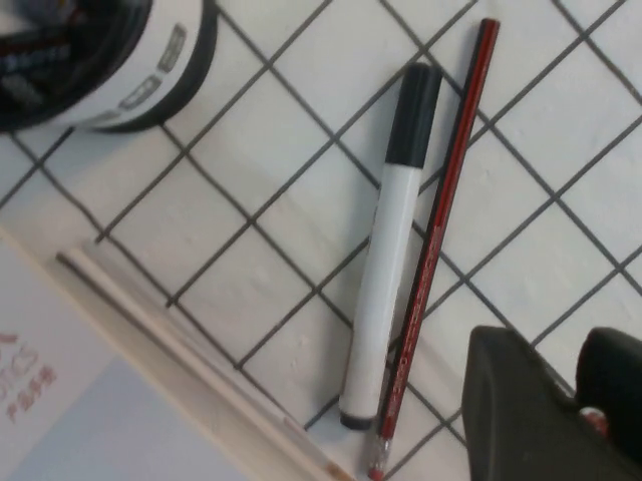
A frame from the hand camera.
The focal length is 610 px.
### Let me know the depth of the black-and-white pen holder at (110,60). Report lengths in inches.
about 6.6 inches

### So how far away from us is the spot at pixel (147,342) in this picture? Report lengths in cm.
about 22.0 centimeters

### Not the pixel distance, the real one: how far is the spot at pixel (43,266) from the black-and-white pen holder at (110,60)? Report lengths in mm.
about 75 millimeters

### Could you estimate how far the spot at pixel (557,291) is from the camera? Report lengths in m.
about 0.250 meters

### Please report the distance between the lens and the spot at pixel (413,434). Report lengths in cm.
about 26.2 centimeters

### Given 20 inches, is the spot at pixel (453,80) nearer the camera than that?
yes

